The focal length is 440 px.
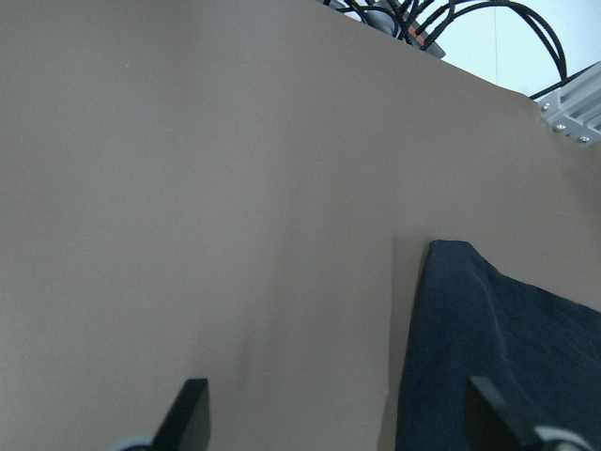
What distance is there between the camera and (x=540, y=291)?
1.158 feet

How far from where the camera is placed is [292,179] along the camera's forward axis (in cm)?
30.8

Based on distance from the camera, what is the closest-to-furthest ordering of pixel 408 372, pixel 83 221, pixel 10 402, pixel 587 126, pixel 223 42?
pixel 10 402 → pixel 83 221 → pixel 408 372 → pixel 223 42 → pixel 587 126

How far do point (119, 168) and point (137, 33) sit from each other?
10.6cm

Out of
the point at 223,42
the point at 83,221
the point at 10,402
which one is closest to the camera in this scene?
the point at 10,402

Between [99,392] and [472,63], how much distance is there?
532mm

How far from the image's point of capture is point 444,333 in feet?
0.99

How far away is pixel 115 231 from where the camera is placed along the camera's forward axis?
0.25 meters

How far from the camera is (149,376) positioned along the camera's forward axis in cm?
23.2

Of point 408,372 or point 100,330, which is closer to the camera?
point 100,330

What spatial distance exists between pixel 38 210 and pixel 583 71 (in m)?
0.47

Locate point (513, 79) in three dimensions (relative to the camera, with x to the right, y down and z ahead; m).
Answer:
(0.273, -0.190, 0.561)

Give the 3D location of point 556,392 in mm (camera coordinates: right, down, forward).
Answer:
(187, 120, 318)

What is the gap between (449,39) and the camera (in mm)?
539

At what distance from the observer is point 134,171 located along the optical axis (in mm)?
270

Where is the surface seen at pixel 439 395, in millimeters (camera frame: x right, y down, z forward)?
(90, 109, 284)

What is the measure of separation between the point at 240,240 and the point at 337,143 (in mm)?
112

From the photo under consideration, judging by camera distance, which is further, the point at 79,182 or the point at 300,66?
the point at 300,66

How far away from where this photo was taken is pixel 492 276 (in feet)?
1.11

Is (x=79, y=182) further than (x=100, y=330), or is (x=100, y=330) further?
(x=79, y=182)

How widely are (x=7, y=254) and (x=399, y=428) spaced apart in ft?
0.81

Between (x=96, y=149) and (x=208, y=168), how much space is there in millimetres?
68

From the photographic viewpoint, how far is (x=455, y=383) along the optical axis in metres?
0.29
